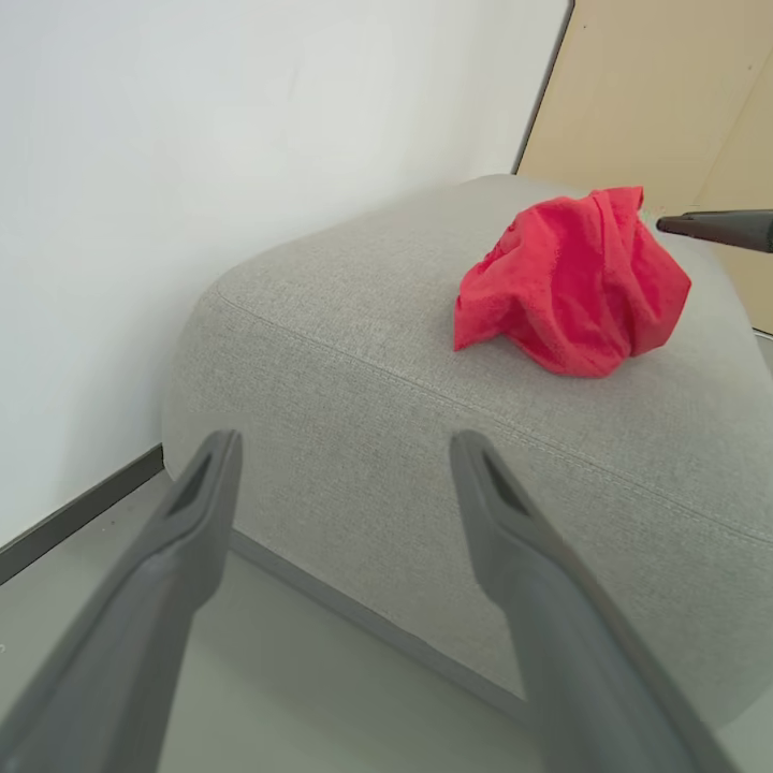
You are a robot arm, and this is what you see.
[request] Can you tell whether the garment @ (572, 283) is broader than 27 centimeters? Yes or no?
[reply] no
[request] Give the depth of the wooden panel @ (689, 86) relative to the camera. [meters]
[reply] The depth is 1.570 meters.
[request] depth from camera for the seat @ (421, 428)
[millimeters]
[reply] Looks like 383 millimeters.
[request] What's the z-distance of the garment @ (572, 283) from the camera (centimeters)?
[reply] Maybe 36.3 centimeters.
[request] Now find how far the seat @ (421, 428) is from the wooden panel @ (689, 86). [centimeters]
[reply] The distance is about 184.7 centimeters.
